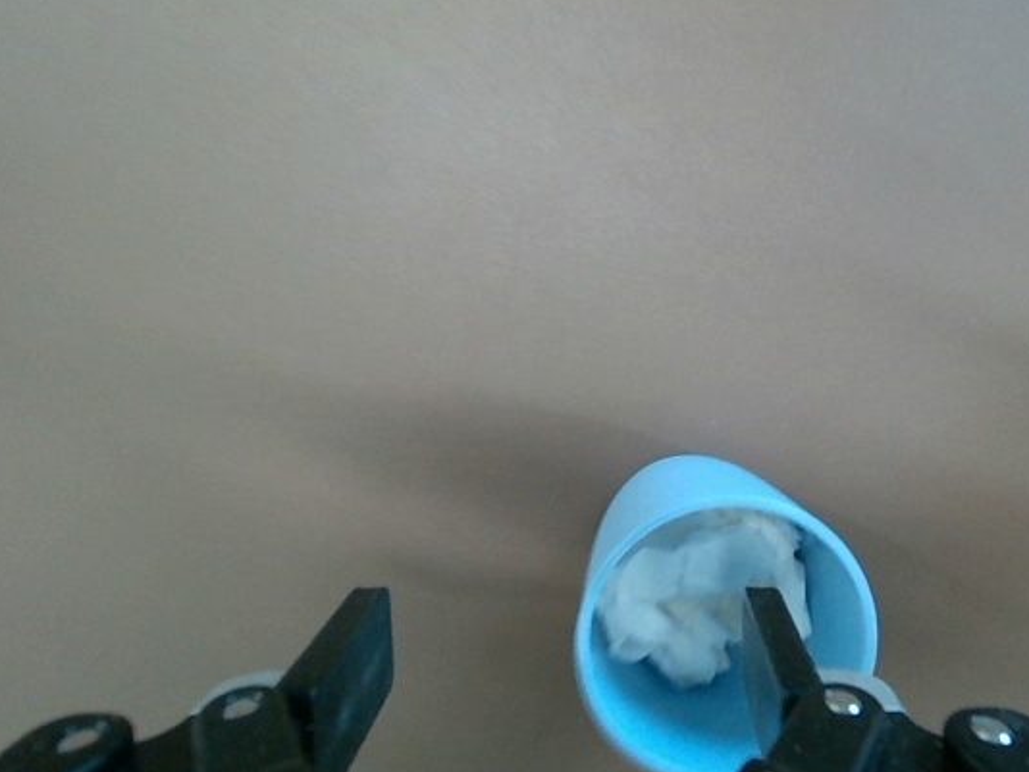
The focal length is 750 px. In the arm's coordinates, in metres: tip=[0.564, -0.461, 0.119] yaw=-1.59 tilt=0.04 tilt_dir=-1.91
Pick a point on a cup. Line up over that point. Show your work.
Cup: at (694, 738)
Spot straight below the gripper: (575, 459)
Offset right in the picture ≈ 0.034 m
Offset up in the picture ≈ -0.061 m
Picture right, in the arm's axes = (cos(yaw), sin(yaw)) = (cos(-1.59), sin(-1.59)) = (-0.019, -1.000)
Picture up, in the arm's axes = (-sin(yaw), cos(yaw)) = (1.000, -0.019)
Move = offset right × picture right + offset up × picture up = 0.034 × (-0.019, -1.000) + (-0.061) × (1.000, -0.019) = (-0.062, -0.033) m
Target = tip + move = (0.564, -0.461) + (-0.062, -0.033) = (0.502, -0.494) m
Distance to move = √((-0.062)² + (-0.033)²) = 0.070 m
Lined up already (within 0.02 m)? 0.070 ≥ 0.02, so no
